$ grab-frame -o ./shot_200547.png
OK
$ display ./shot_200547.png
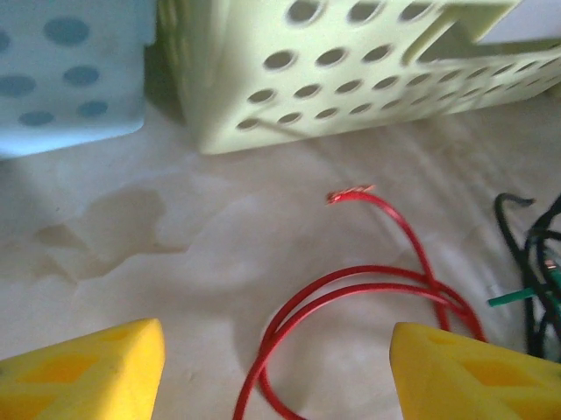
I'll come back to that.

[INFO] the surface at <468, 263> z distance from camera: 15.0 cm
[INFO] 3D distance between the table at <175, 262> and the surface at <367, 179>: 8.6 cm
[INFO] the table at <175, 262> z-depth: 11.6 cm
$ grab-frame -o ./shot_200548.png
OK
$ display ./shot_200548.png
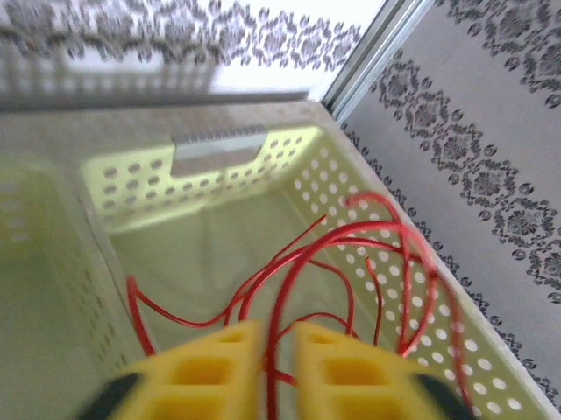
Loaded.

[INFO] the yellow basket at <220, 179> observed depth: 28.4 cm
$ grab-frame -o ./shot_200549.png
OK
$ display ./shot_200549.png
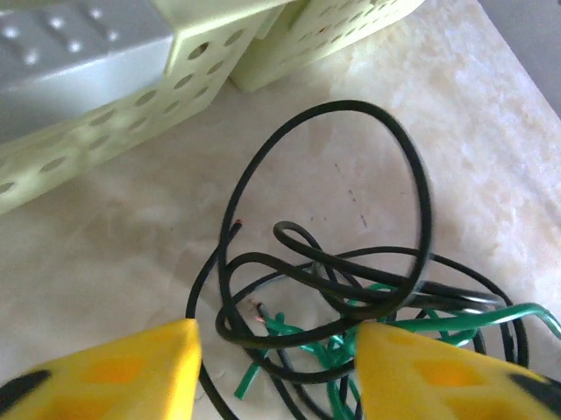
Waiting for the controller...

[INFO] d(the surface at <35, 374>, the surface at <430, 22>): 35.0 cm
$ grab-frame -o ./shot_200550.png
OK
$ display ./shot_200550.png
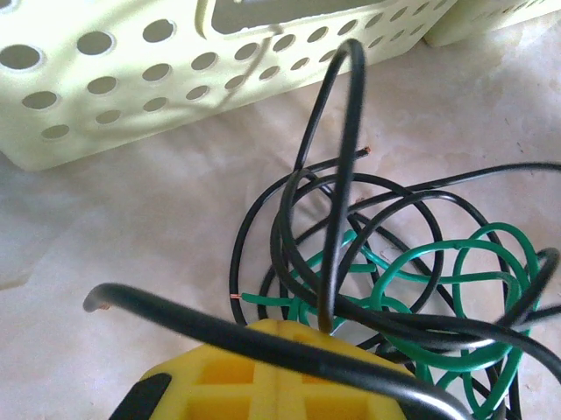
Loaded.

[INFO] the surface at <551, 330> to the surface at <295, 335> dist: 15.1 cm
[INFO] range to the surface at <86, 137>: 10.6 cm
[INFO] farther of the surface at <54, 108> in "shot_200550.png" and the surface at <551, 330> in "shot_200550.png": The surface at <551, 330> in "shot_200550.png"
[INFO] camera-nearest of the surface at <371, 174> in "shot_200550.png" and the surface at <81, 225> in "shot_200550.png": The surface at <81, 225> in "shot_200550.png"
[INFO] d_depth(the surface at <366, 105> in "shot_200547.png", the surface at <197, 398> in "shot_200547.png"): 2.0 cm
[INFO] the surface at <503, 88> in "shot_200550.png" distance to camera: 21.3 cm
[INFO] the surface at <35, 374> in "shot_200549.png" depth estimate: 6.4 cm
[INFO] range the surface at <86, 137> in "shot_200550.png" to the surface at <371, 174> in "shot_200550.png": 11.6 cm
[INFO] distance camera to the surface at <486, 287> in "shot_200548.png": 44.8 cm
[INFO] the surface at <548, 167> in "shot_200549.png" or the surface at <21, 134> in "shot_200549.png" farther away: The surface at <548, 167> in "shot_200549.png"
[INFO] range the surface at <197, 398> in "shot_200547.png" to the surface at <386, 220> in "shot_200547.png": 9.8 cm
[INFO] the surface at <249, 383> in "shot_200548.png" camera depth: 6.7 cm
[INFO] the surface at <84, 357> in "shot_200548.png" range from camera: 20.3 cm
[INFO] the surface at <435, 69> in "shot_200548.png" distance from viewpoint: 44.0 cm
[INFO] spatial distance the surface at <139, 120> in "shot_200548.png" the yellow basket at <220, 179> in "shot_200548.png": 12.0 cm
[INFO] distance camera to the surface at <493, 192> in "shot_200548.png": 41.9 cm
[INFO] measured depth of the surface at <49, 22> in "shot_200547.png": 6.7 cm
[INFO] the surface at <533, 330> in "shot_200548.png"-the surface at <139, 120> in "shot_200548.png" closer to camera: The surface at <139, 120> in "shot_200548.png"
